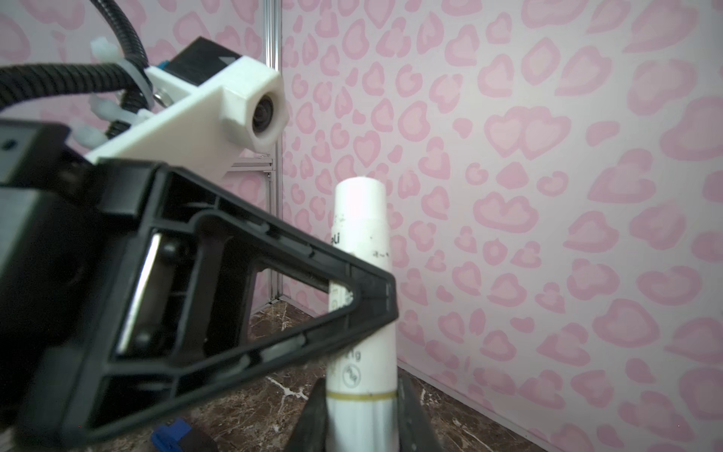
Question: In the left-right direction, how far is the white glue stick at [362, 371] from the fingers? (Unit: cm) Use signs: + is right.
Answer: 0.2

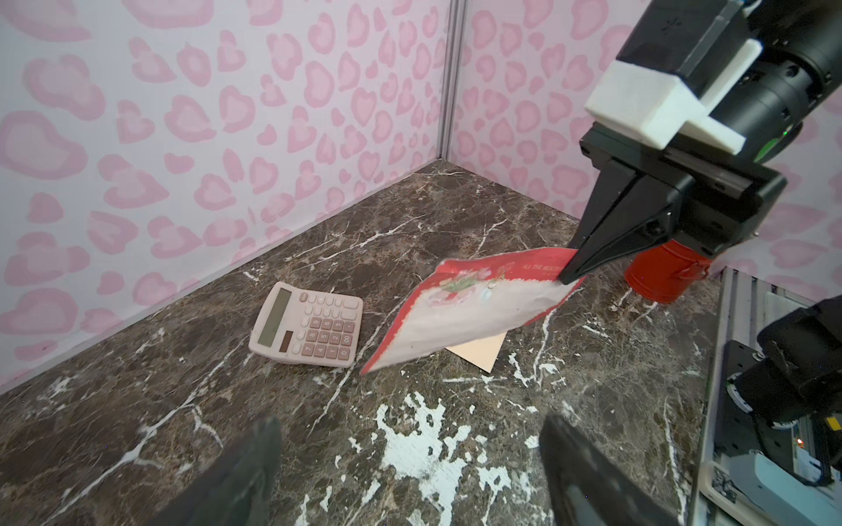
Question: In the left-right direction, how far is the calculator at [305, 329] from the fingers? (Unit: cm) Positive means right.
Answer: -15.2

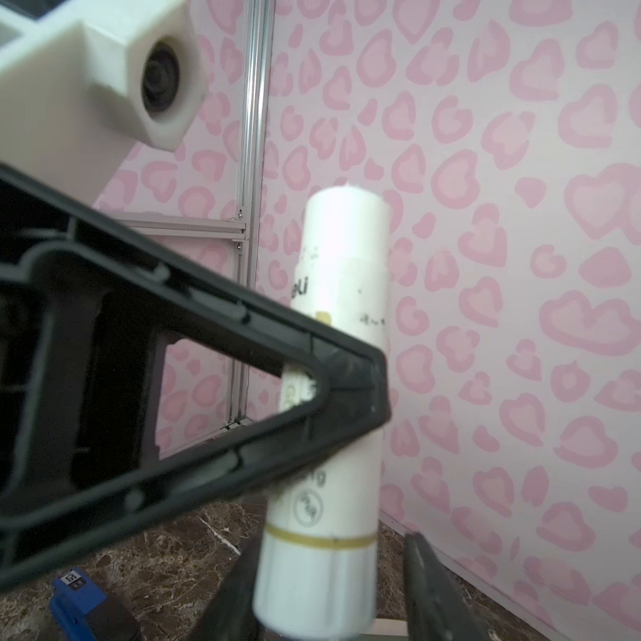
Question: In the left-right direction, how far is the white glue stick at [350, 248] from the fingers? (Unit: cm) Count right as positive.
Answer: 0.5

